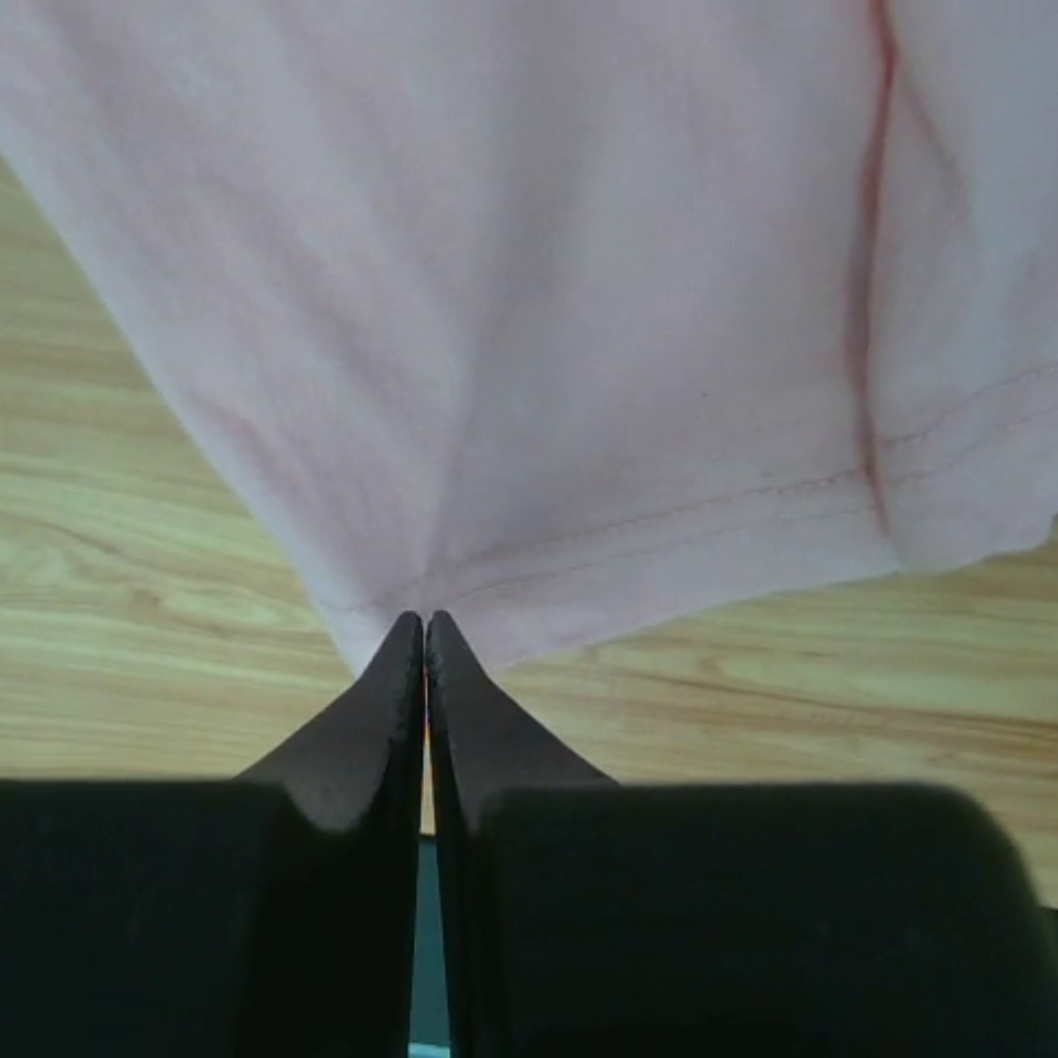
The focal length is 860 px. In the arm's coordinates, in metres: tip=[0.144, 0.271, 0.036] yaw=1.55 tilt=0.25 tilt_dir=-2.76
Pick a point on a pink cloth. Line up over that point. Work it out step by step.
Pink cloth: at (583, 320)
Where the gripper would land: (434, 595)
Offset right in the picture ≈ 0.023 m
Offset up in the picture ≈ 0.053 m
Picture right, in the arm's axes = (cos(yaw), sin(yaw)) = (cos(1.55), sin(1.55)) = (0.021, 1.000)
Picture up, in the arm's axes = (-sin(yaw), cos(yaw)) = (-1.000, 0.021)
Move = offset right × picture right + offset up × picture up = 0.023 × (0.021, 1.000) + 0.053 × (-1.000, 0.021) = (-0.053, 0.024) m
Goal = tip + move = (0.144, 0.271) + (-0.053, 0.024) = (0.091, 0.295) m
Length of the move = √((-0.053)² + 0.024²) = 0.058 m
Lined up before moving (within 0.02 m)? 0.058 ≥ 0.02, so no
